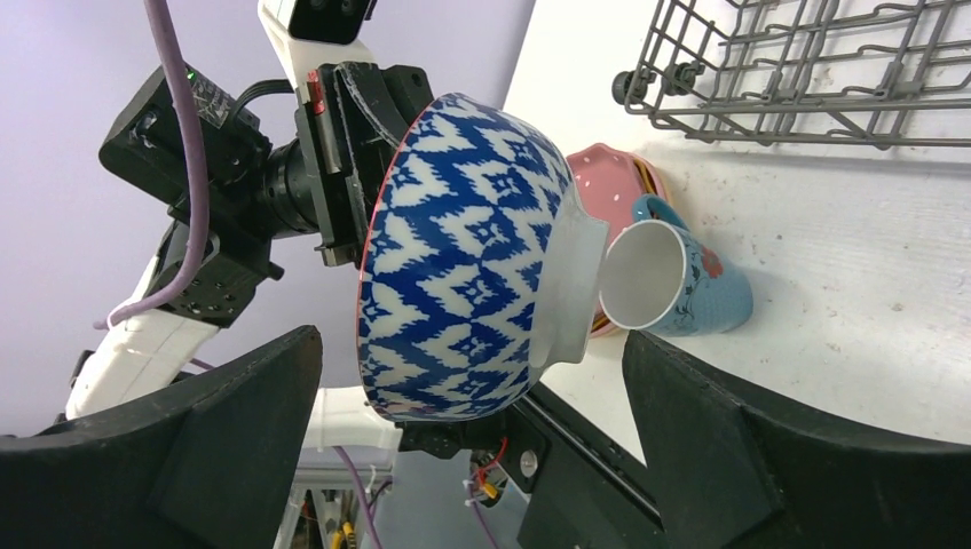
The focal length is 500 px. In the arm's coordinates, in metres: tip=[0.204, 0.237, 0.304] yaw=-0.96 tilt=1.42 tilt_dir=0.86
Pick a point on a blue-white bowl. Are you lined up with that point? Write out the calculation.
Blue-white bowl: pixel (456, 353)
Spot straight below the gripper: (471, 334)
Gap right in the picture ≈ 0.008 m (as if seen from straight overhead; perspective puts the point's pixel left of the landing spot)
Gap up in the picture ≈ -0.009 m
Picture right, in the arm's axes = (cos(yaw), sin(yaw)) = (cos(-0.96), sin(-0.96)) = (0.574, -0.819)
Picture up, in the arm's axes = (-sin(yaw), cos(yaw)) = (0.819, 0.574)
Move = gap right * picture right + gap up * picture up = 0.008 * (0.574, -0.819) + (-0.009) * (0.819, 0.574) = (-0.003, -0.012) m
Target = tip + move = (0.204, 0.237) + (-0.003, -0.012) = (0.201, 0.225) m
Distance to move = sqrt((-0.003)^2 + (-0.012)^2) = 0.012 m
Lined up (within 0.02 m)? 0.012 < 0.02, so yes
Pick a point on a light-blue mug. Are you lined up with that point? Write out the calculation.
Light-blue mug: pixel (645, 273)
Spot straight below the gripper: (471, 334)
Gap right in the picture ≈ -0.116 m (as if seen from straight overhead; perspective puts the point's pixel right of the landing spot)
Gap up in the picture ≈ 0.114 m
Picture right, in the arm's axes = (cos(yaw), sin(yaw)) = (cos(-0.96), sin(-0.96)) = (0.574, -0.819)
Picture up, in the arm's axes = (-sin(yaw), cos(yaw)) = (0.819, 0.574)
Move = gap right * picture right + gap up * picture up = -0.116 * (0.574, -0.819) + 0.114 * (0.819, 0.574) = (0.027, 0.160) m
Target = tip + move = (0.204, 0.237) + (0.027, 0.160) = (0.231, 0.397) m
Distance to move = sqrt(0.027^2 + 0.160^2) = 0.162 m
Lined up (within 0.02 m)? 0.162 >= 0.02, so no
